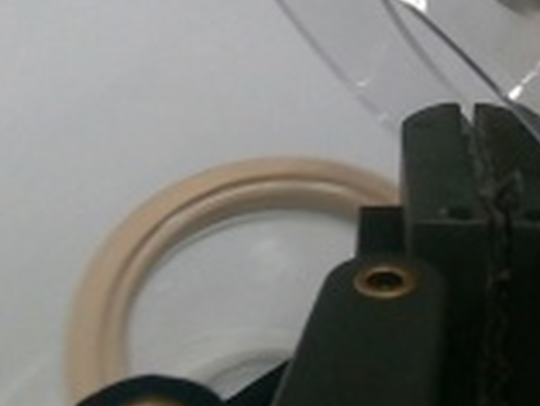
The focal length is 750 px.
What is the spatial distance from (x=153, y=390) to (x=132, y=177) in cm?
20.9

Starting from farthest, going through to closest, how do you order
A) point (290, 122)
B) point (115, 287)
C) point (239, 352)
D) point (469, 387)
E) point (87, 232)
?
point (290, 122)
point (87, 232)
point (239, 352)
point (115, 287)
point (469, 387)

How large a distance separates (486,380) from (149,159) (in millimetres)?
206

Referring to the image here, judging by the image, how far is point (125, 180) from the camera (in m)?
0.272

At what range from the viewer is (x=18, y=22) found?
316 millimetres

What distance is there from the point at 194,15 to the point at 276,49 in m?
0.039

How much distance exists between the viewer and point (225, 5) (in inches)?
13.08

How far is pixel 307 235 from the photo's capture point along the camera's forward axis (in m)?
0.262

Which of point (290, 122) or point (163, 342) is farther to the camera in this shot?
point (290, 122)

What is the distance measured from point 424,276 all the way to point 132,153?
21.4 centimetres

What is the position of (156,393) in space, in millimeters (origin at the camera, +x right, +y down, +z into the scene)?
(-9, 17, 68)

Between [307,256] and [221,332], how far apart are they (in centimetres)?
4.0

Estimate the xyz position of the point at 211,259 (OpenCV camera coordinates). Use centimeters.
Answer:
(-1.8, 1.9, 25.5)

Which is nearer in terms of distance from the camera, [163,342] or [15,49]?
[163,342]

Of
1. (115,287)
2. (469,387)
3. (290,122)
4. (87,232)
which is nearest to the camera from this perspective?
(469,387)

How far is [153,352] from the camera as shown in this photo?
9.20 inches

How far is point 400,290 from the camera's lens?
0.076m

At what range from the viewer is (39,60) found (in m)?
0.305

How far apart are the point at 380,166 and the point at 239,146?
53mm

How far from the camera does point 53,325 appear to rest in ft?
0.783

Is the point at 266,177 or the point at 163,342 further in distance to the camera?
the point at 163,342

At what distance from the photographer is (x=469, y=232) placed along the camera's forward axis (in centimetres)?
8.3

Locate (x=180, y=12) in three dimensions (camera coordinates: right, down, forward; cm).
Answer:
(-3.6, -8.1, 32.7)
